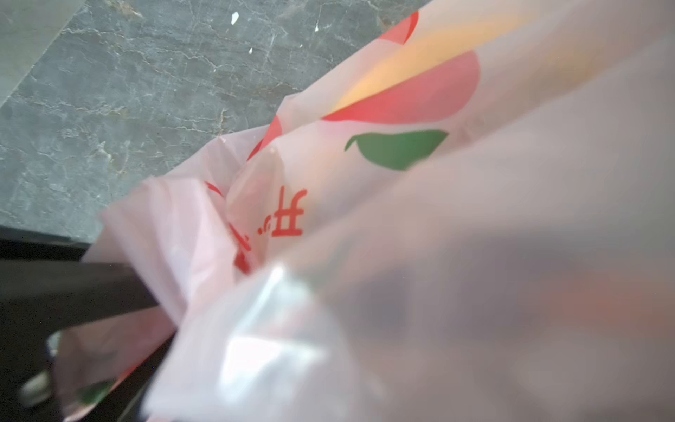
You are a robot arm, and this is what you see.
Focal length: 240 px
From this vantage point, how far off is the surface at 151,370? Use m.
0.08 m
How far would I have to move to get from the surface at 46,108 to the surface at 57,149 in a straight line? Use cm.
4 cm
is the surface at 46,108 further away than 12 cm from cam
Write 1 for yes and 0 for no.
1
